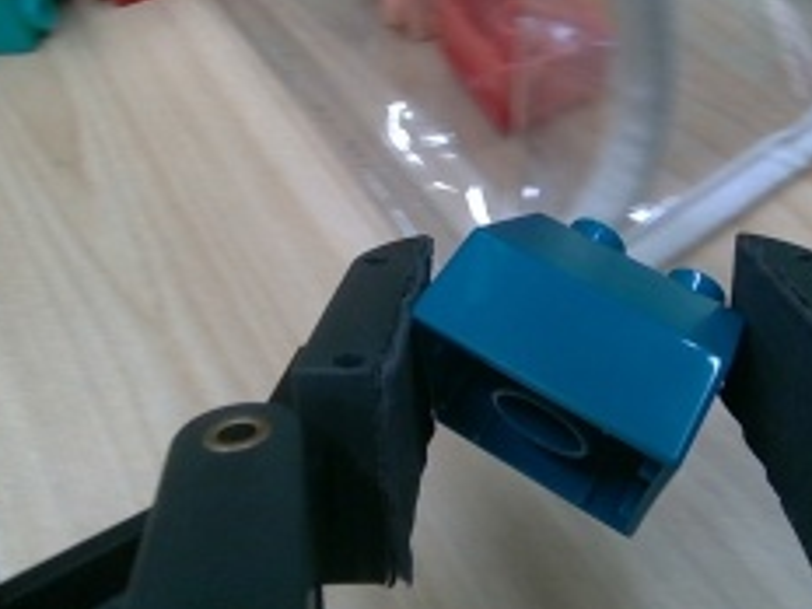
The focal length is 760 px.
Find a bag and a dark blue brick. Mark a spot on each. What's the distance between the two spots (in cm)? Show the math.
Bag: pixel (761, 33), depth ≈ 21.5 cm
Dark blue brick: pixel (575, 362), depth ≈ 8.0 cm
Gap across the image ≈ 9.5 cm
Depth gap = 21.5 - 8.0 = 13.5 cm
Total distance = √(gap across the image² + depth gap²) = √(9.5² + 13.5²) = 16.5 cm
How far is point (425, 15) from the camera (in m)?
0.201
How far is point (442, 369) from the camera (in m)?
0.090
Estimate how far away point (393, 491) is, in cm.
7.2
